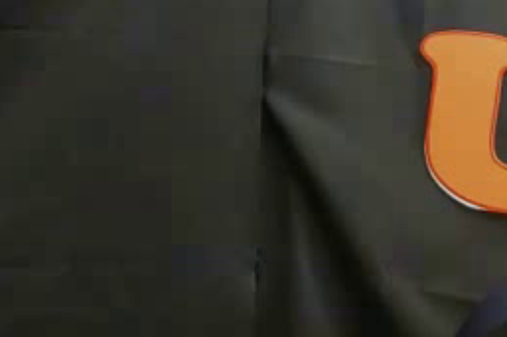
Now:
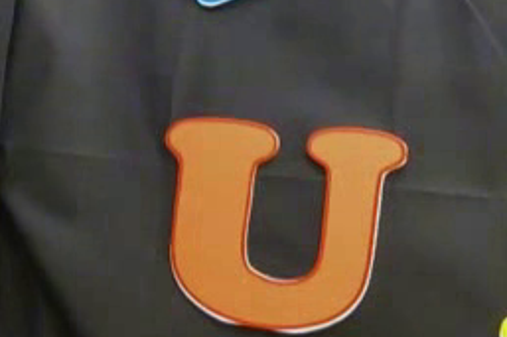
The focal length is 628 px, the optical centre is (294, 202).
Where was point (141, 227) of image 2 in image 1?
[397, 125]
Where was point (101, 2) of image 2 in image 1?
out of view
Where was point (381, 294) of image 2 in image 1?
out of view
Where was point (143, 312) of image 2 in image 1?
[395, 200]
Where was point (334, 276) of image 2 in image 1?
out of view
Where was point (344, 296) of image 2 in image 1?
out of view
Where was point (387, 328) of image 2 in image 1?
out of view
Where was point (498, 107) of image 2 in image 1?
out of view
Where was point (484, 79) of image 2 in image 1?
out of view
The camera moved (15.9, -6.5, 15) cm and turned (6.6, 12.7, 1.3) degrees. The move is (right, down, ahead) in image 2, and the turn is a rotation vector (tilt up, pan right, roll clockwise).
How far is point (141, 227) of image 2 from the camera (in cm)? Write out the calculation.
Same point in image 1: (397, 125)
Lens distortion: too large to triangulate
Depth by eye ≈ 87.1 cm
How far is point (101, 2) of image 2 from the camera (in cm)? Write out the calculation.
Same point in image 1: out of view, so can't triangulate
Depth by eye ≈ 91.4 cm
